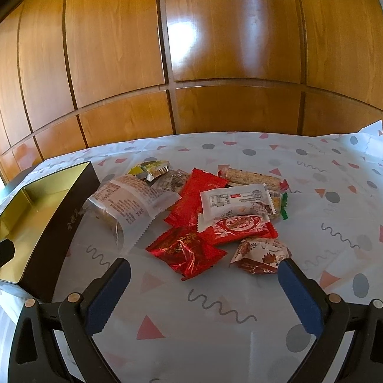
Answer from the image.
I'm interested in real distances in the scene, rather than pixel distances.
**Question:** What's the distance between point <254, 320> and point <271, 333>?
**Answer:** 2.1 centimetres

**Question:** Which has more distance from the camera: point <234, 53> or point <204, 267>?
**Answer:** Point <234, 53>

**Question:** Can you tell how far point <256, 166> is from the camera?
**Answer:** 33.6 centimetres

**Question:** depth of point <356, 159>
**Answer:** 34.3 centimetres

